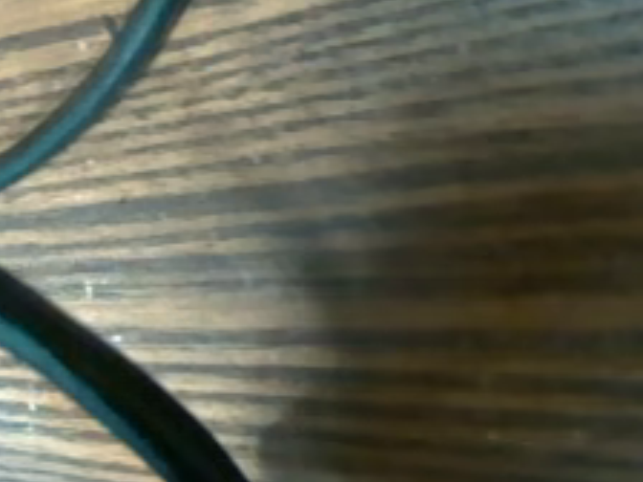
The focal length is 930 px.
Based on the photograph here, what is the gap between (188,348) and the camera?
10.2 centimetres

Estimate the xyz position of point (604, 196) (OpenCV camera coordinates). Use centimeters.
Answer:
(2.2, -0.3, 7.2)

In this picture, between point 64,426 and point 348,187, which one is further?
point 64,426

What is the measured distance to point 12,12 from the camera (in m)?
0.091

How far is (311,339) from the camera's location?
9.3 cm

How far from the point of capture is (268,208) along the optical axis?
8.8cm

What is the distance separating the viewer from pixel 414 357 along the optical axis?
88 mm

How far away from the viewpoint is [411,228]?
8.2 centimetres

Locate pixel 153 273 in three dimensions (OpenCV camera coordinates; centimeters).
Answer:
(-1.8, 0.3, 9.9)

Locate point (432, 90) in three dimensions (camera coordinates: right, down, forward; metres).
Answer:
(0.009, -0.012, 0.075)

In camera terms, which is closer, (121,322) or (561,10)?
(561,10)

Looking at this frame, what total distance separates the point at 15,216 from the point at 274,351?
1.34 inches

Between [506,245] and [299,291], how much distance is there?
0.022 m

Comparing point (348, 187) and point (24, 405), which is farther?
point (24, 405)

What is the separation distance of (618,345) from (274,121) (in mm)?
35

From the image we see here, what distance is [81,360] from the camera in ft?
0.235

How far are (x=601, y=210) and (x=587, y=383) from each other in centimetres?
1.6

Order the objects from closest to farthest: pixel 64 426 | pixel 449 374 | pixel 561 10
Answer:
1. pixel 561 10
2. pixel 449 374
3. pixel 64 426

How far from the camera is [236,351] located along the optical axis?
0.323 feet

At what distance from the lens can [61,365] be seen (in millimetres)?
71

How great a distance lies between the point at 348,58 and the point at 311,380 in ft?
0.114

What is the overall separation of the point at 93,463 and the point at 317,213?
2.17 inches

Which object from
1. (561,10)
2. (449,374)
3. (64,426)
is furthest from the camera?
(64,426)
